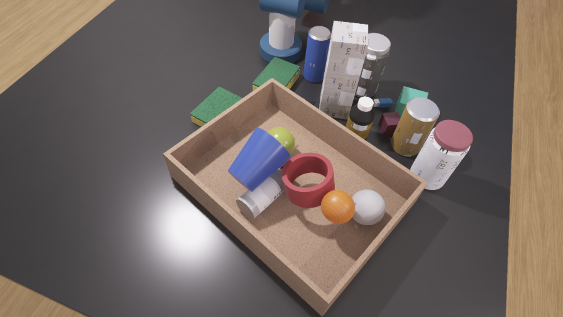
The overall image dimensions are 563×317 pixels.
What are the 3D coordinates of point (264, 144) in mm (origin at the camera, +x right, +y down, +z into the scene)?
(-29, -24, 668)

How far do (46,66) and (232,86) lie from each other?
471mm

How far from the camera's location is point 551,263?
1.381 meters

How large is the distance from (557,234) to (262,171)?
4.478 feet

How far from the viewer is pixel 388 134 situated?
0.864 meters

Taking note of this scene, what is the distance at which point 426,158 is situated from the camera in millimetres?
729

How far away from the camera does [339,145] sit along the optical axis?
814 mm

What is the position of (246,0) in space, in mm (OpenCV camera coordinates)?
(-107, -486, 1166)

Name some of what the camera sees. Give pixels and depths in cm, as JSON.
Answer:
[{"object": "can", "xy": [317, 53], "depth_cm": 88.4}, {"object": "bottle", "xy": [361, 117], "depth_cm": 78.3}, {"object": "plug", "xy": [382, 102], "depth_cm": 90.6}]

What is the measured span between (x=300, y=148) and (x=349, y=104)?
0.496 feet

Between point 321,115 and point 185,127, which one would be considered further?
point 185,127

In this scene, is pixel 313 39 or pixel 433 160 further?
pixel 313 39

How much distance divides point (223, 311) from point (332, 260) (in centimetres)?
20.8

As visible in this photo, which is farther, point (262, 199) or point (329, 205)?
point (262, 199)

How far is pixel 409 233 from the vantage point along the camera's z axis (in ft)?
2.380

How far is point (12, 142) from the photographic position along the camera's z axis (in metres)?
0.807

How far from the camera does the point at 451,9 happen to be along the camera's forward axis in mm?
1189

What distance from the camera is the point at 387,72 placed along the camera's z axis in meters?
0.999
